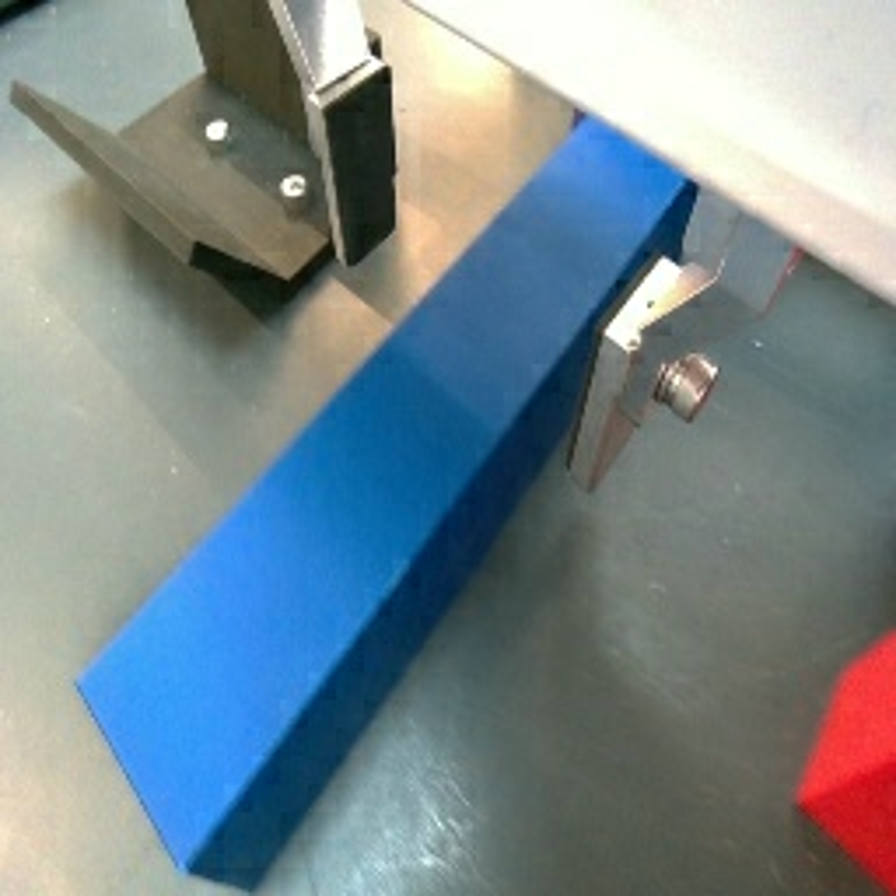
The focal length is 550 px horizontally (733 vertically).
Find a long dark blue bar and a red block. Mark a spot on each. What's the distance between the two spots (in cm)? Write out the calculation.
Long dark blue bar: pixel (236, 694), depth ≈ 10.2 cm
Red block: pixel (848, 789), depth ≈ 10.5 cm
Offset across the image ≈ 11.8 cm
Depth offset = 10.5 - 10.2 = 0.3 cm
Total distance = √(offset across the image² + depth offset²) = √(11.8² + 0.3²) = 11.8 cm
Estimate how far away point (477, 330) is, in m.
0.138
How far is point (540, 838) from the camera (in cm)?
12.1
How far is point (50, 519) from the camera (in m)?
0.164
